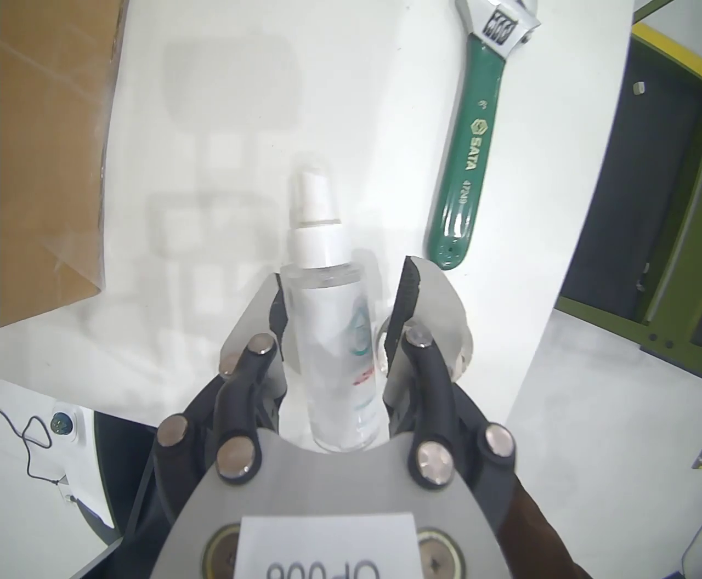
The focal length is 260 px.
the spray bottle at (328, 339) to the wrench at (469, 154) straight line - 4.4 inches
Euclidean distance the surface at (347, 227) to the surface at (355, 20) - 4.1 inches
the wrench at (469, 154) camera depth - 5.0 inches
